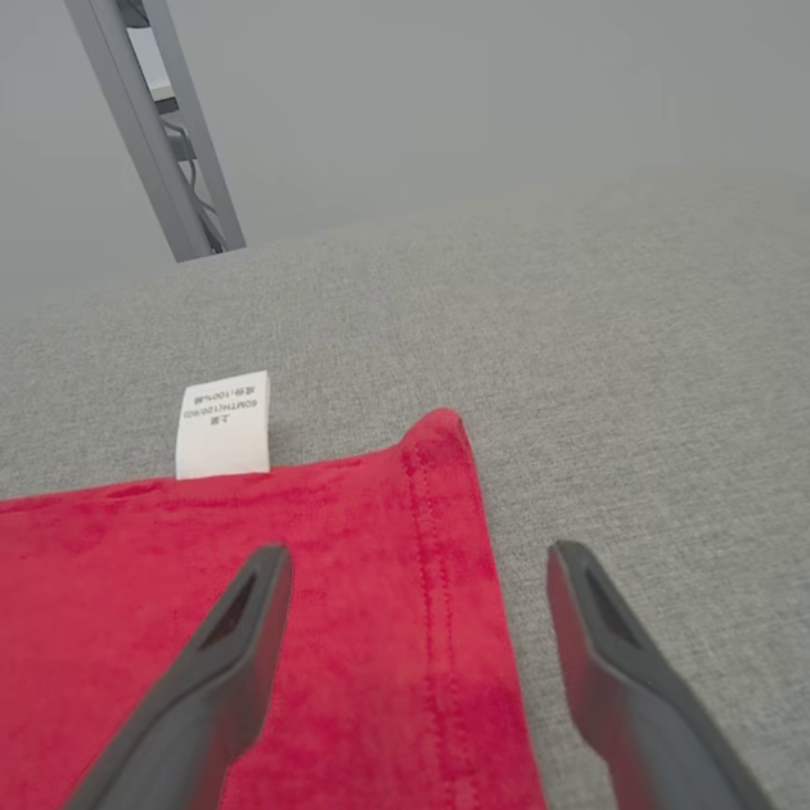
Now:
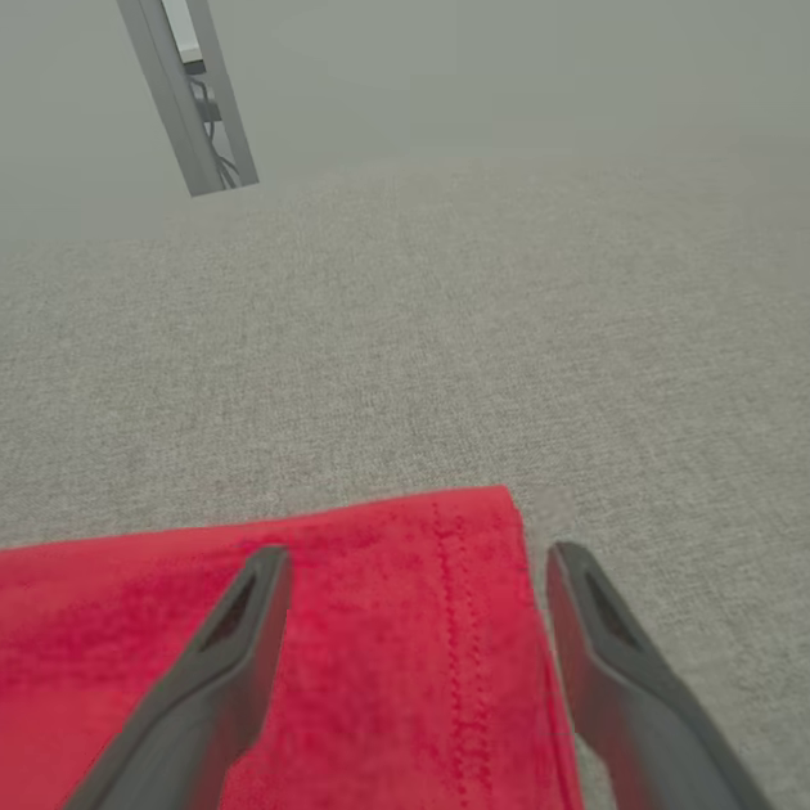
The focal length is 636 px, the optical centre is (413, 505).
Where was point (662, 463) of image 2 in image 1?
[713, 656]
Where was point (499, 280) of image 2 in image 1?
[498, 384]
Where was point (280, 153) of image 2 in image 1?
[260, 194]
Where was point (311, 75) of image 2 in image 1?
[291, 112]
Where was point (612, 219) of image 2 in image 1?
[625, 299]
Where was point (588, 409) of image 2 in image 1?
[614, 572]
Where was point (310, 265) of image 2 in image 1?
[279, 359]
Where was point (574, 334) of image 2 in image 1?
[590, 461]
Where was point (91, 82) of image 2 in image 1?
[58, 124]
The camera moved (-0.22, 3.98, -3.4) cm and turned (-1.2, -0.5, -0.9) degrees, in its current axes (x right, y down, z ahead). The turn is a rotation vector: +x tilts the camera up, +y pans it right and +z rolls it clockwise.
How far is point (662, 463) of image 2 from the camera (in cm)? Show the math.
In image 1: (713, 656)
Lens distortion: small
Corrected for the turn = (713, 656) rotated by (1.2, 0.5, 0.9) degrees = (716, 647)
Disparity in y = 647 − 463 = 184 px
Pixels from centre = 647 − 505 = 142 px
Depth = (focal length × move down − pixels from centre × move ahead) / disparity = (636 × 3.98 − 142 × (-3.4)) / 184 = (2531.28 − (-482.8)) / 184 = 3014.08 / 184 = 16.4 cm
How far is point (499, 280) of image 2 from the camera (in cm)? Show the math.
In image 1: (498, 384)
Lens distortion: small
Corrected for the turn = (498, 384) rotated by (1.2, 0.5, 0.9) degrees = (506, 371)
Disparity in y = 371 − 280 = 91 px
Pixels from centre = 371 − 505 = -134 px
Depth = (focal length × move down − pixels from centre × move ahead) / disparity = (636 × 3.98 − (-134) × (-3.4)) / 91 = (2531.28 − 455.6) / 91 = 2075.68 / 91 = 22.8 cm
